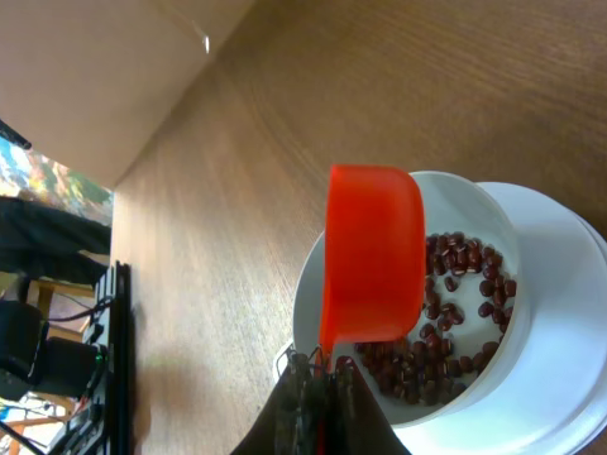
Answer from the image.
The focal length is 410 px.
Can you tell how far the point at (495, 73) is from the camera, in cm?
31.2 cm
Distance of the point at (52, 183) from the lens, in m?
2.559 m
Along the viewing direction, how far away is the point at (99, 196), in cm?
267.3 cm
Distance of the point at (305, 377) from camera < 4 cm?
No
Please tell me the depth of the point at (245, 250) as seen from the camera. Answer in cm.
45.2 cm
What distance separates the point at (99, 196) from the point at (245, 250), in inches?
100.2 in
